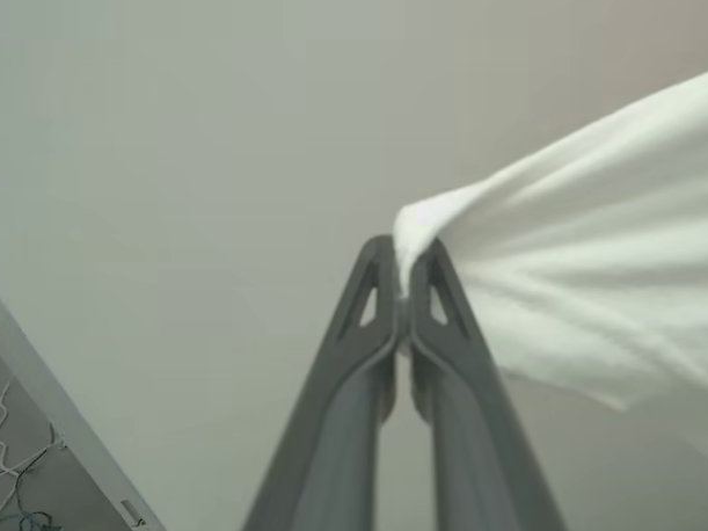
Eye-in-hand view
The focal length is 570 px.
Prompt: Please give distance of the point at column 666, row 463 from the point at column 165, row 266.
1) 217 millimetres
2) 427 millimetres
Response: 2) 427 millimetres

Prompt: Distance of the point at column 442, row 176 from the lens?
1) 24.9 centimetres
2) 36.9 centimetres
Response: 2) 36.9 centimetres

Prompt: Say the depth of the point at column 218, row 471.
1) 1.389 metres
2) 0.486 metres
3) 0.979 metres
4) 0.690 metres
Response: 2) 0.486 metres

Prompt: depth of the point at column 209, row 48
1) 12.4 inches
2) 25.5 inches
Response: 1) 12.4 inches

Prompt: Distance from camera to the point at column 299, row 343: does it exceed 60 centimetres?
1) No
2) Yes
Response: 1) No

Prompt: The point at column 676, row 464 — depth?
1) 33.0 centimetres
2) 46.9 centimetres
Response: 2) 46.9 centimetres

